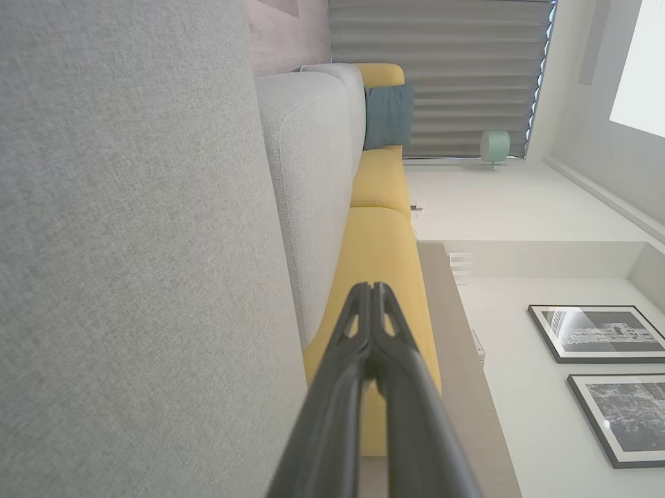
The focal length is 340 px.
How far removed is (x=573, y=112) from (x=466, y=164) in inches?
45.25

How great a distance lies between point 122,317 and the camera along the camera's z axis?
17.7cm

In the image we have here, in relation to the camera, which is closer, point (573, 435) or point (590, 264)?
point (573, 435)

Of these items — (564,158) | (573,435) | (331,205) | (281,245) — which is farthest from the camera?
(564,158)

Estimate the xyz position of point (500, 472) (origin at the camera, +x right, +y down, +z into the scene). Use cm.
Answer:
(46.0, 61.7, 84.9)

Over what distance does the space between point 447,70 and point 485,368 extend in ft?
9.833

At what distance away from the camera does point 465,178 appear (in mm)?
3098

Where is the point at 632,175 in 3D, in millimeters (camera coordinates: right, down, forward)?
(2282, -573, 2321)

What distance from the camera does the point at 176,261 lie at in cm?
21.9

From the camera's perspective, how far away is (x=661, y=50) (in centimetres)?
219.6

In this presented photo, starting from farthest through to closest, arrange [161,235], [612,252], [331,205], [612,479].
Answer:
1. [612,252]
2. [612,479]
3. [331,205]
4. [161,235]

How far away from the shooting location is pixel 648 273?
6.083 feet

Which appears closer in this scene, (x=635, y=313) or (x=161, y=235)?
(x=161, y=235)

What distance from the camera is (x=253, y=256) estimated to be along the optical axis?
335mm

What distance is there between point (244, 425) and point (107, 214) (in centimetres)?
22.1

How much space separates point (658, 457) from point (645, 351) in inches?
23.92

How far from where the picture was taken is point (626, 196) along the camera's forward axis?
2372mm

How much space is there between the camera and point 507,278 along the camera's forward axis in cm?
211.4

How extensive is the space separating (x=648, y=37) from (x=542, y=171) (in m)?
1.297

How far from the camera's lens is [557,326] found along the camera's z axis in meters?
1.672

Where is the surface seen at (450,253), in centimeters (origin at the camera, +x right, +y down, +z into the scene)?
(74.5, 2.7, 207.8)

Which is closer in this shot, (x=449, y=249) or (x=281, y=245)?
(x=281, y=245)

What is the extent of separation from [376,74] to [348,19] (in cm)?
103.4
